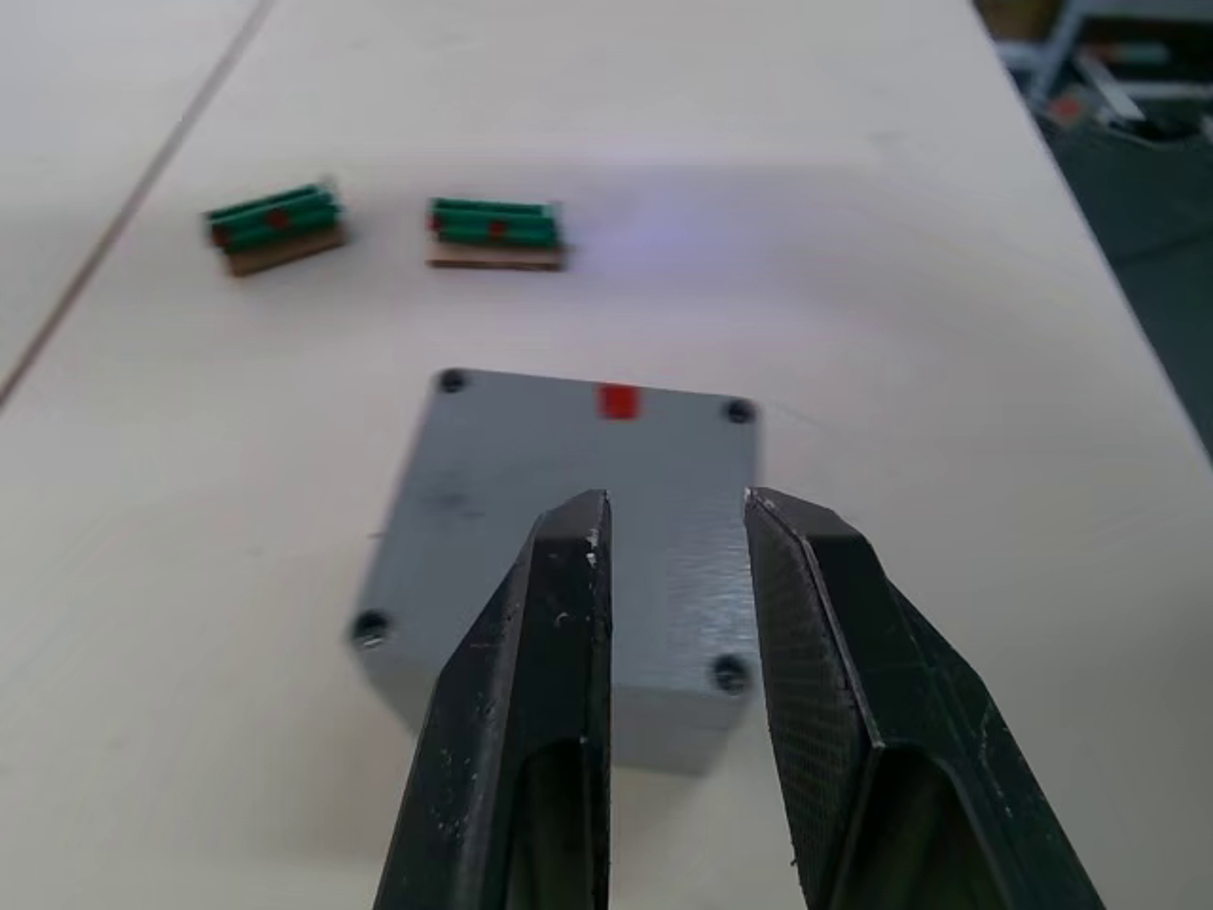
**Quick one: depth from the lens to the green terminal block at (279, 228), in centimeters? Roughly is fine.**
27

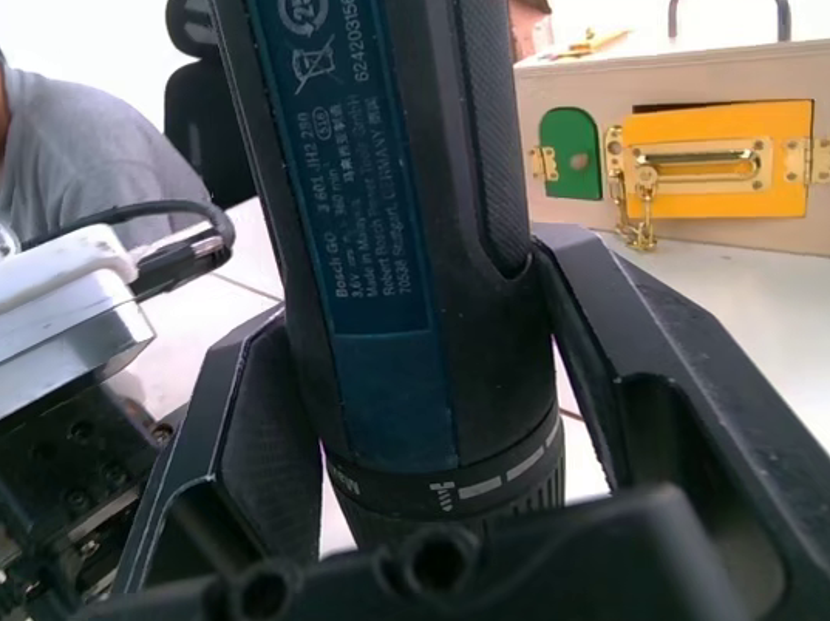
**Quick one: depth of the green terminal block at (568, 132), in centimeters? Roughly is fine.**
44

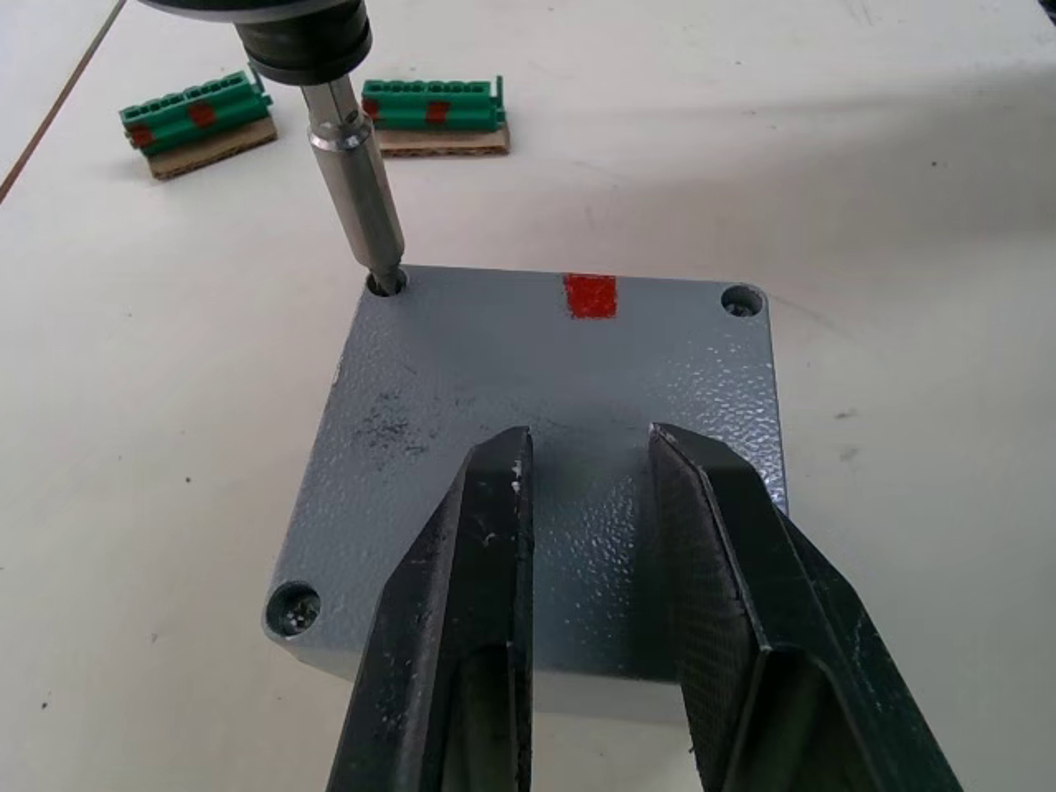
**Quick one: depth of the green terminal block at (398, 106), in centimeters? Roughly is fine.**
21

